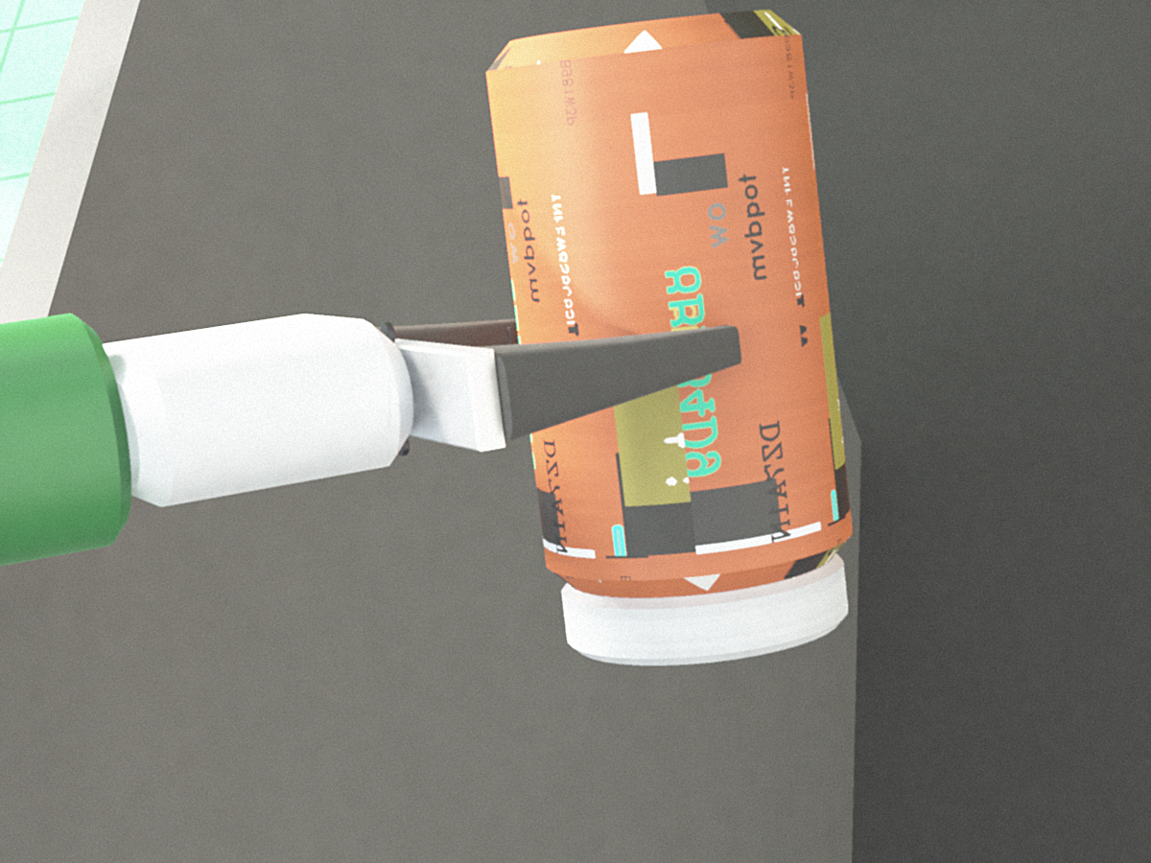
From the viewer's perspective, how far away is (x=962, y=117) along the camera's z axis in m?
1.952

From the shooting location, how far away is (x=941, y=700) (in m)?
1.625

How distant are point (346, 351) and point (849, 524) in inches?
5.02

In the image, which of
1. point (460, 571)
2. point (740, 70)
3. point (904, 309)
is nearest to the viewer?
point (740, 70)

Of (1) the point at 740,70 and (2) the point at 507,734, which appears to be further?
(2) the point at 507,734

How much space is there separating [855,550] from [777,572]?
1210mm

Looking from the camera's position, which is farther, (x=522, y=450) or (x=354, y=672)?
(x=522, y=450)

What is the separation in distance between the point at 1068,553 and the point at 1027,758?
0.164 meters

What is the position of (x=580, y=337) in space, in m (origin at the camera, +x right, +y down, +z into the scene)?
(0.001, -0.020, 0.503)

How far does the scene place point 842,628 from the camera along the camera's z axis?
1632mm

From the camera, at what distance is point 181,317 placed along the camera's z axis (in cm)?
71.4

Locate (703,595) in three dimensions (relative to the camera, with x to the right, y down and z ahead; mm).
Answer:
(28, 35, 508)

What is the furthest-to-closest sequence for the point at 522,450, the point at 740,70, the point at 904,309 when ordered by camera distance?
1. the point at 904,309
2. the point at 522,450
3. the point at 740,70

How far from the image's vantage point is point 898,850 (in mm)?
1566

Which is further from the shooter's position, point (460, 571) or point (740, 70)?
point (460, 571)

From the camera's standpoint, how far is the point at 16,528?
0.454 meters

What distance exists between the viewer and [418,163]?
3.042 ft

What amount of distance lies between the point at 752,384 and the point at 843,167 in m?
1.485

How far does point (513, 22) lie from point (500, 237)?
0.376 feet

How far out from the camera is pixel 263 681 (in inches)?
29.12

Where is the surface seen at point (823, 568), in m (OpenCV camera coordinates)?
(0.055, 0.030, 0.523)

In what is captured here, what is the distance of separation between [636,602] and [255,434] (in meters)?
0.100

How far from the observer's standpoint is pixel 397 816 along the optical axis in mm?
831
